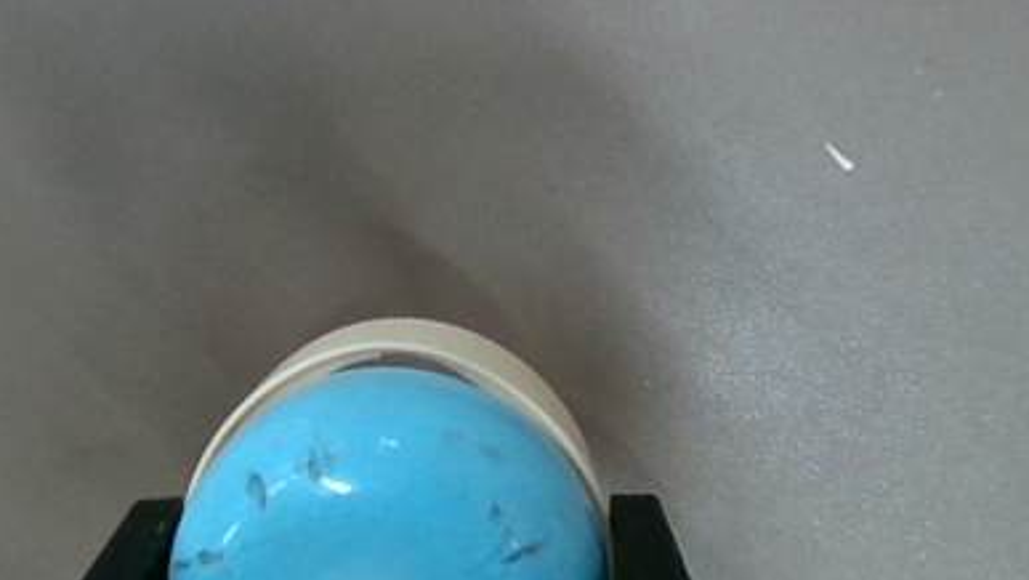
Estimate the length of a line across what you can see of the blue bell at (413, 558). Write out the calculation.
True span ~ 5.5 cm
Endpoints: (171, 558), (610, 558)
Span in pixels = 610 - 171 = 439 px
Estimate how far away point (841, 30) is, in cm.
18.4
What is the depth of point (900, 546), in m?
0.184
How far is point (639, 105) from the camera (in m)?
0.186
